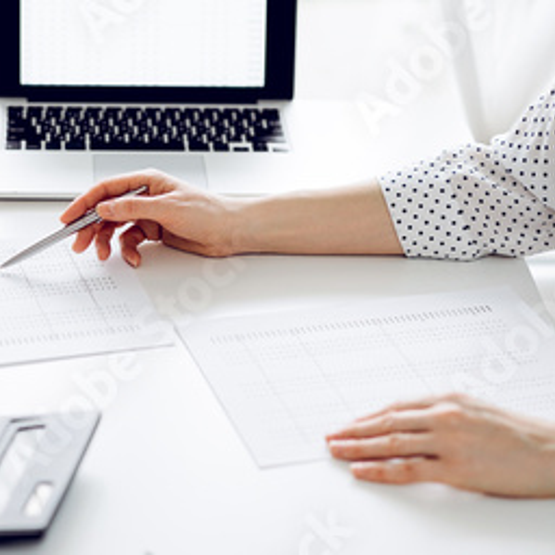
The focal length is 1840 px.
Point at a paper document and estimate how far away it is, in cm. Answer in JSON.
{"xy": [384, 367], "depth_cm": 134.5}
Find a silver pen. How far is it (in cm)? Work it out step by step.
Position in the image: (66, 230)
Edge pixels: (1, 267), (148, 187)
Span in pixels = sqrt((148 - 1)^2 + (267 - 187)^2) = 167 px
Actual span ≈ 13.5 cm
Distance from the camera = focal length * actual span / span in pixels = 1840 * 13.5 / 167 = 148.7 cm
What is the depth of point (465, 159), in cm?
153.0
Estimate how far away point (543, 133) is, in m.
1.493
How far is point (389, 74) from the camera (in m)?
2.144
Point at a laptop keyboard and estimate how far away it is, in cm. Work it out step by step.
Position in the image: (144, 128)
Edge pixels: (7, 126), (282, 131)
Span in pixels = sqrt((282 - 7)^2 + (131 - 126)^2) = 275 px
Actual span ≈ 25.2 cm
Distance from the camera = focal length * actual span / span in pixels = 1840 * 25.2 / 275 = 168.6 cm
